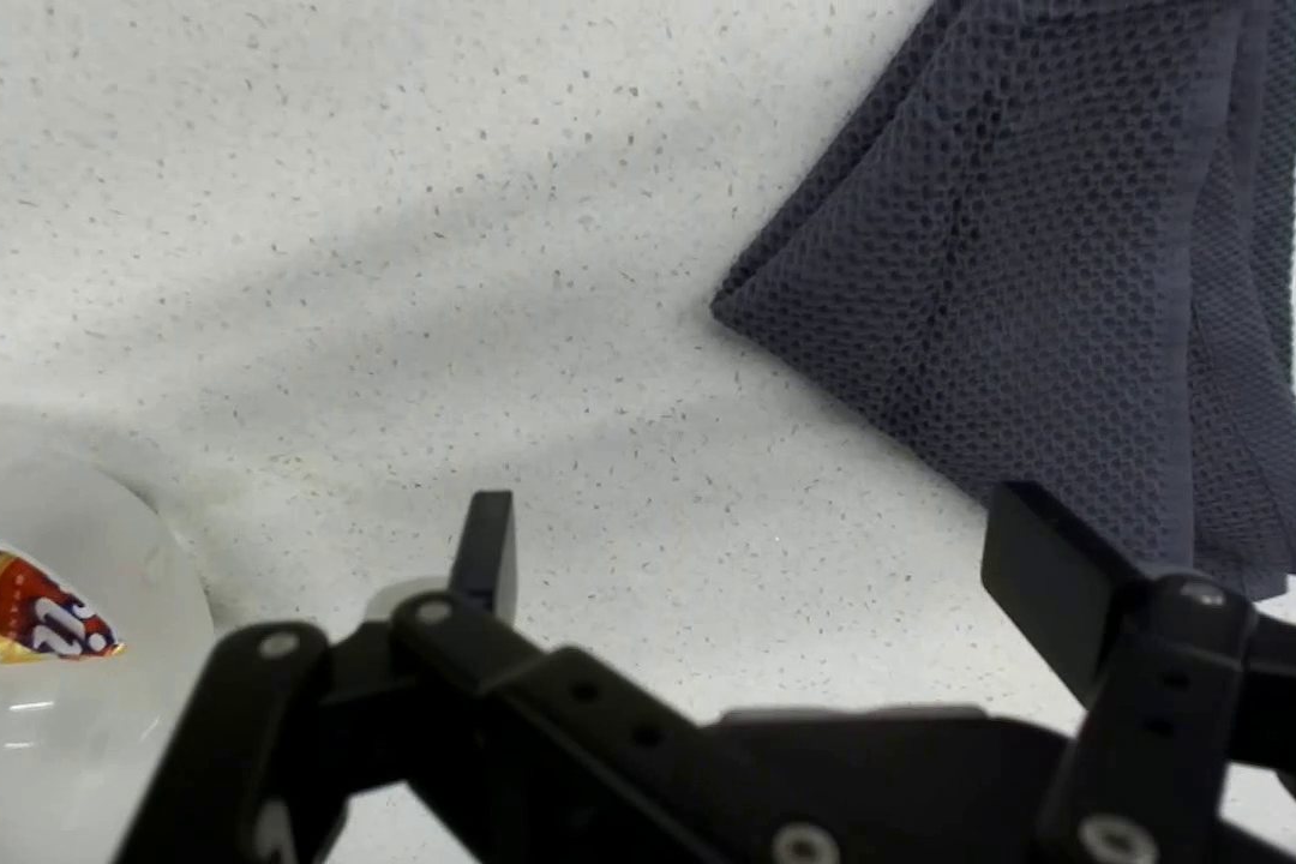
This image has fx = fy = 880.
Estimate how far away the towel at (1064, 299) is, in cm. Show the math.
Real size ~ 18.8 cm
Edges: (713, 299), (1289, 299)
Size in pixels = 1289 - 713 = 576 px
Distance from the camera = focal length * real size / size in pixels = 880 * 18.8 / 576 = 28.7 cm
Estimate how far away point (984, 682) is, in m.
0.39
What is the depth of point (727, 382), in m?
0.32
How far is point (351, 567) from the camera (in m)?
0.38
